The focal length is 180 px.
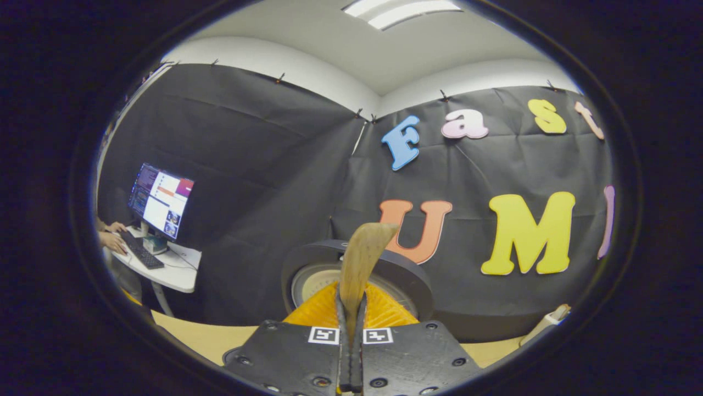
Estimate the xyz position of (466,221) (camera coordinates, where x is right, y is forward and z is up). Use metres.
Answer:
(0.428, 0.558, -0.029)

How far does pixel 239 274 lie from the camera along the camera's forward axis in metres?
0.848

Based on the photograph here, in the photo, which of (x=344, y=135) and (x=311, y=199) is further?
(x=344, y=135)

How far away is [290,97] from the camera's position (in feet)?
3.213

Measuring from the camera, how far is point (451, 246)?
56.7 centimetres

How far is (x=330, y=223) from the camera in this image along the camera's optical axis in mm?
1028

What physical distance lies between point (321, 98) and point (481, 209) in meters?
1.304

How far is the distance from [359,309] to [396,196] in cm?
78.1

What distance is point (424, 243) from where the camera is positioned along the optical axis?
65.0 cm

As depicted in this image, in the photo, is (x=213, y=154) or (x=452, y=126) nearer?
(x=452, y=126)

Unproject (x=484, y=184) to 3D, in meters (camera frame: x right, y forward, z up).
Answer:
(0.512, 0.538, 0.128)

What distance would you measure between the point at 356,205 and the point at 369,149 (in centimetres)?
46.0

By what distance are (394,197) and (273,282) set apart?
0.829 metres

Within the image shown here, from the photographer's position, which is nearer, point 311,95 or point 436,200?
point 436,200

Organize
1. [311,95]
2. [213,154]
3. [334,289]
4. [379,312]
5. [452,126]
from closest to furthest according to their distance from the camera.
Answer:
[379,312]
[334,289]
[452,126]
[213,154]
[311,95]

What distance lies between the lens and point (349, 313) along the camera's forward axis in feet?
0.329

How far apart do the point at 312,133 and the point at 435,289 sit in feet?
3.745

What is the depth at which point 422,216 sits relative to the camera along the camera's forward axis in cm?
70.1

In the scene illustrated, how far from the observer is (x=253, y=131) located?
931mm

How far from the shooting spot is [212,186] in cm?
87.9

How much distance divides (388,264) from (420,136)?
945 millimetres

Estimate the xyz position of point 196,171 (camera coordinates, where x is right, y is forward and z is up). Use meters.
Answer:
(-1.019, 0.857, 0.322)

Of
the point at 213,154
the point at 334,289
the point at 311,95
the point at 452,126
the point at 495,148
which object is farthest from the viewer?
the point at 311,95
